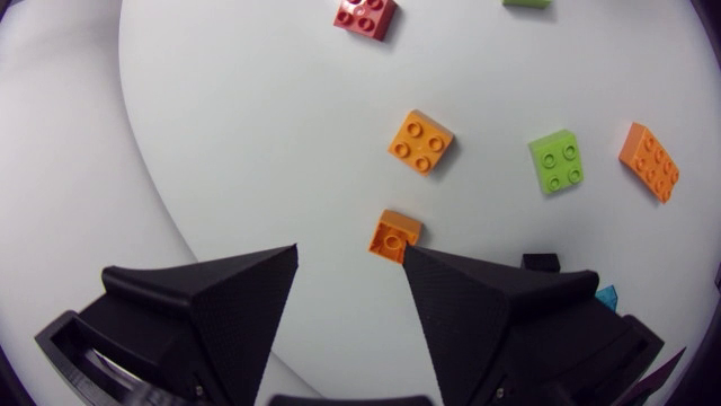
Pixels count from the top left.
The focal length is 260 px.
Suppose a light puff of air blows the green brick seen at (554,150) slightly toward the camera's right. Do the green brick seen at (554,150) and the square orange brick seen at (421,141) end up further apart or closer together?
further apart
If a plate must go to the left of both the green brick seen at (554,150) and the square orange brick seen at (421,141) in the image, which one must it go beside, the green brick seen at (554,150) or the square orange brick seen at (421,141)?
the square orange brick
